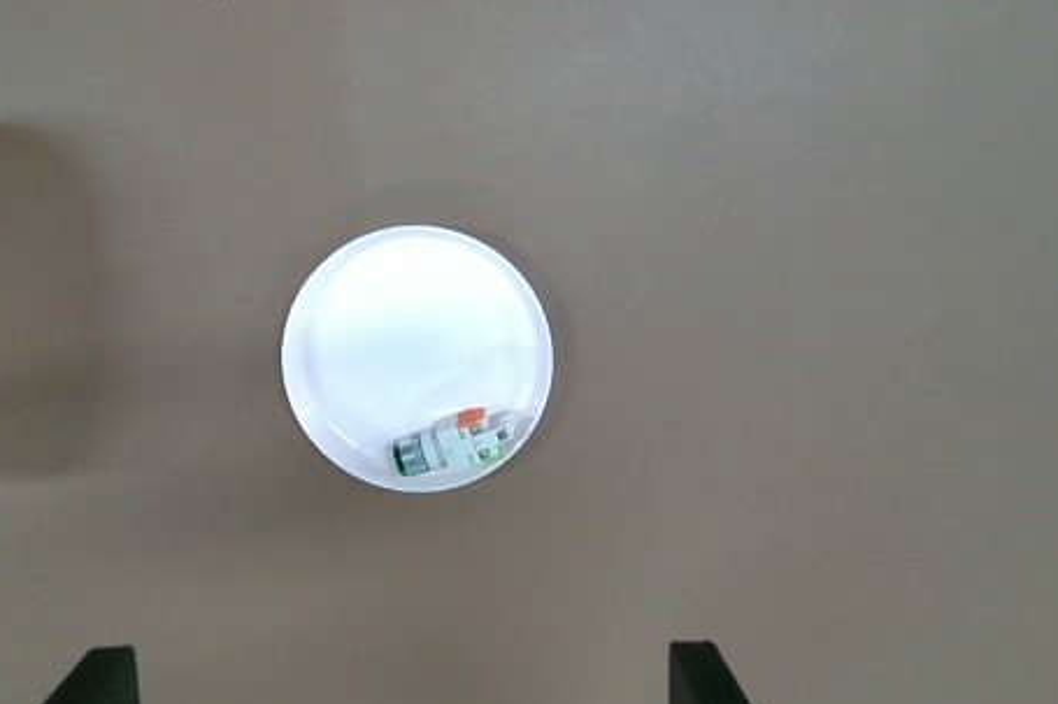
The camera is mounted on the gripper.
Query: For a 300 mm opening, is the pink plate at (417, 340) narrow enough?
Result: yep
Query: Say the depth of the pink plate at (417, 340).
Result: 619 mm
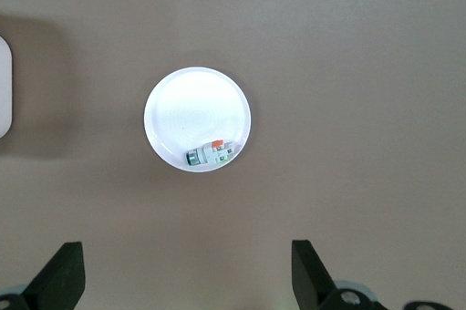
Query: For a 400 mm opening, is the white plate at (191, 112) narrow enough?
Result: yep
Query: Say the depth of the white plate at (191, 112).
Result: 616 mm
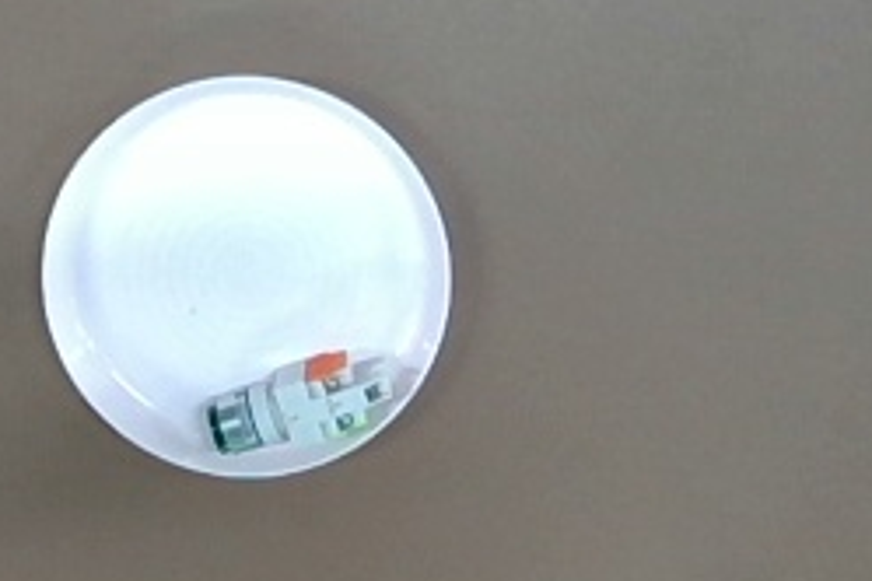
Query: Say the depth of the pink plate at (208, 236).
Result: 618 mm
